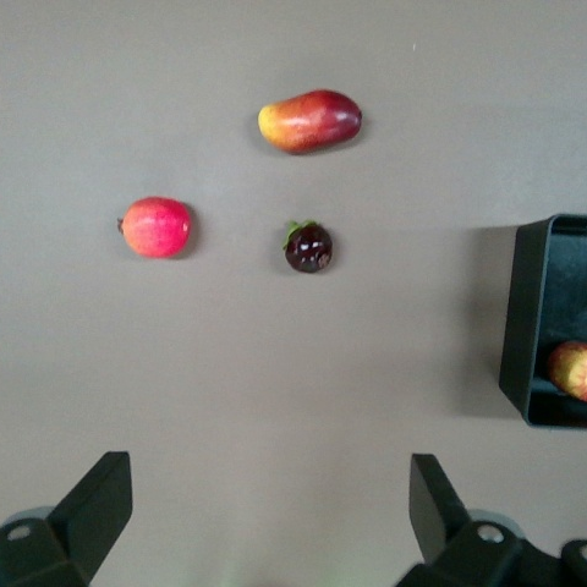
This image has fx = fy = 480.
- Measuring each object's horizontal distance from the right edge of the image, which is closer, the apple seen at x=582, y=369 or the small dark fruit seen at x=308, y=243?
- The apple
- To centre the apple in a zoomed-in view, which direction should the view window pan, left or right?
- Right
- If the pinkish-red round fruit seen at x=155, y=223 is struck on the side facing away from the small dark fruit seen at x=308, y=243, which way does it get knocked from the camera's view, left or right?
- Right
